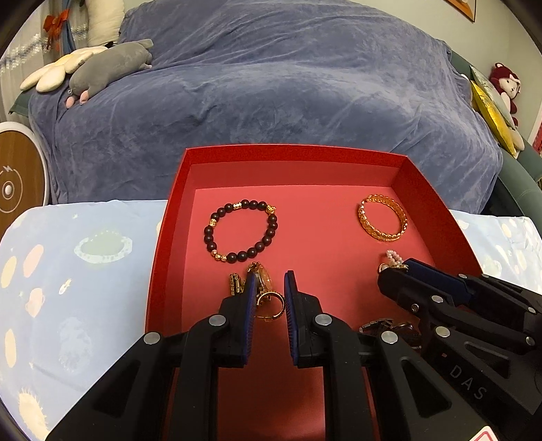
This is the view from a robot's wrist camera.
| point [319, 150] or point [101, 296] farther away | point [319, 150] |
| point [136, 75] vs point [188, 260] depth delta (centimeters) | 43.4 |
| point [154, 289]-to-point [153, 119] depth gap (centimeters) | 43.1 |
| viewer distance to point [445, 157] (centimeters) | 59.5 |
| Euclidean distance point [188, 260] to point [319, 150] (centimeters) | 15.3 |
